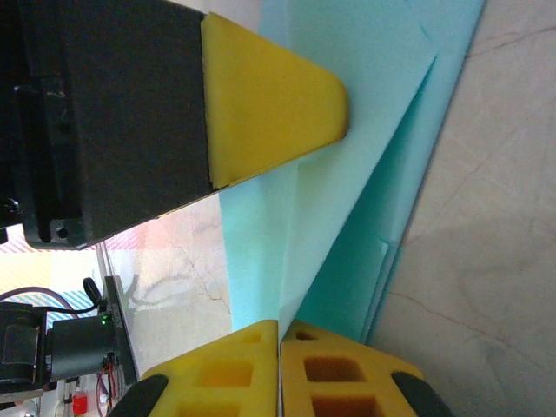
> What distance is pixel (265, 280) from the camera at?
124 mm
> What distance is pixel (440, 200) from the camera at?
69 mm
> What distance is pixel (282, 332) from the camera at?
81 mm
